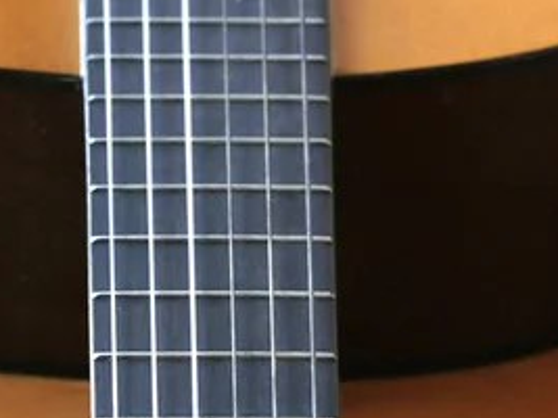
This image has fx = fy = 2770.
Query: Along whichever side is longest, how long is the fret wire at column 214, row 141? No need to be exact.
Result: My estimate is 61 mm.
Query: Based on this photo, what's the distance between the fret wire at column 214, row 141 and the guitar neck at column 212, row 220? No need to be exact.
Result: The distance is about 21 mm.
